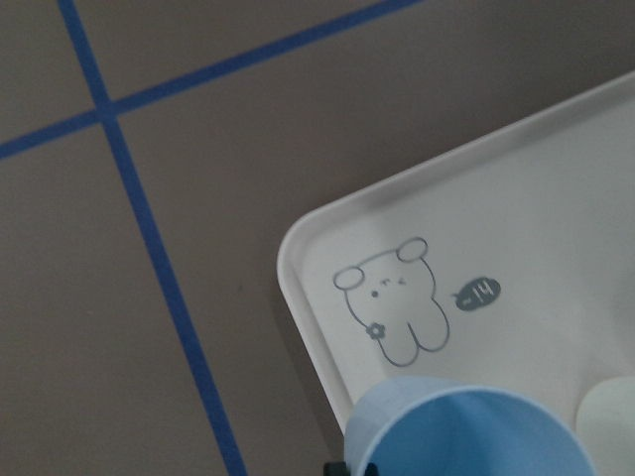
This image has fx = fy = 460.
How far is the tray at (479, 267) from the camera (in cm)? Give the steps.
Physical span ≈ 16.0 cm
Opposite edges: (445, 154), (558, 413)
Span in the image = √((558 − 445)² + (413 − 154)²) = 283 px
Distance from the camera = focal length × physical span ÷ span in the image = 460 × 16.0 ÷ 283 = 26.0 cm
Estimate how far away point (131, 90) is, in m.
0.291
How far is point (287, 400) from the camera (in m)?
0.259
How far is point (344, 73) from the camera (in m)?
0.294
